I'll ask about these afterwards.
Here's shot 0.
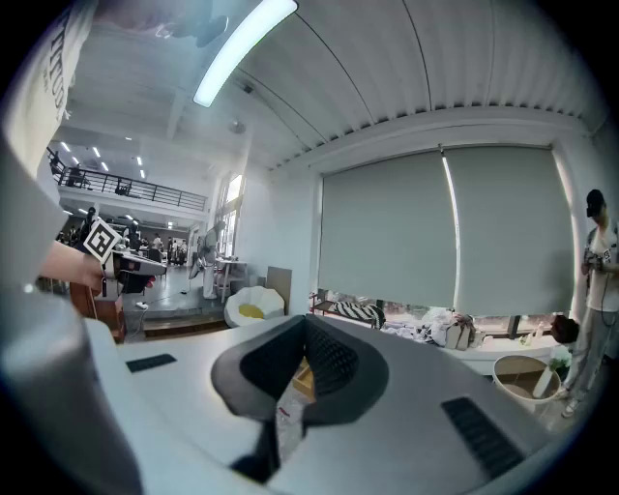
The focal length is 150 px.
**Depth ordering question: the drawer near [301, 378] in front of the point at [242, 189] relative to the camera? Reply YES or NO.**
YES.

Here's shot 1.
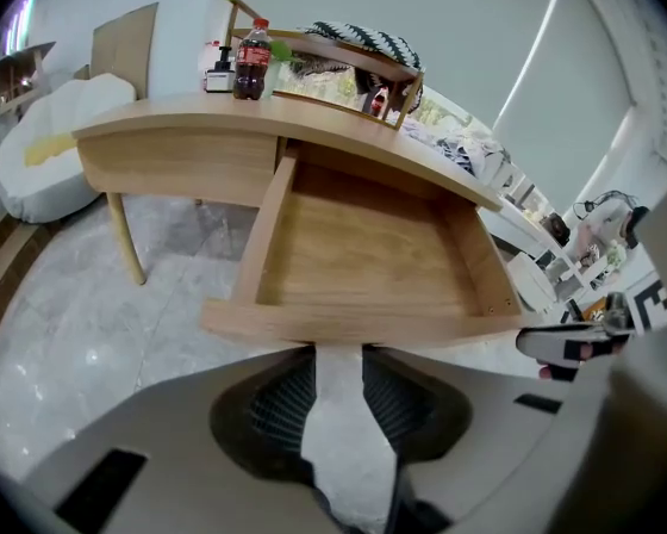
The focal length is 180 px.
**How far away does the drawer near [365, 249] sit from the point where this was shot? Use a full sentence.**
Relative to the camera, the drawer near [365, 249] sits at a depth of 24 cm.

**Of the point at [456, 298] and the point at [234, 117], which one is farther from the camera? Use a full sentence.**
Seen from the camera, of the point at [234, 117] and the point at [456, 298] the further one is the point at [456, 298].

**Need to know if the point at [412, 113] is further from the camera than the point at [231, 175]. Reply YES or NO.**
YES.

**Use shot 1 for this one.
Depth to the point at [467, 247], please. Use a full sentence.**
Seen from the camera, the point at [467, 247] lies at a depth of 29 cm.

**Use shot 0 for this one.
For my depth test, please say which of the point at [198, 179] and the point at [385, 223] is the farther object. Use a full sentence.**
From the camera's viewpoint, the farther of the point at [198, 179] and the point at [385, 223] is the point at [198, 179].

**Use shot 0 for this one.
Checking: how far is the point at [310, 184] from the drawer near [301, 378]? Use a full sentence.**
The estimated distance from the drawer near [301, 378] to the point at [310, 184] is 233 cm.

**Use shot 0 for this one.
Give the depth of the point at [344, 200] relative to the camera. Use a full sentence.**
Measured from the camera, the point at [344, 200] is 201 cm away.

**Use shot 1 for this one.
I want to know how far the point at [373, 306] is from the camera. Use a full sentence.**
Looking through the camera, the point at [373, 306] is about 20 cm away.

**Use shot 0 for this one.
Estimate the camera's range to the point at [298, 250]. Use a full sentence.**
The range from the camera to the point at [298, 250] is 222 cm.

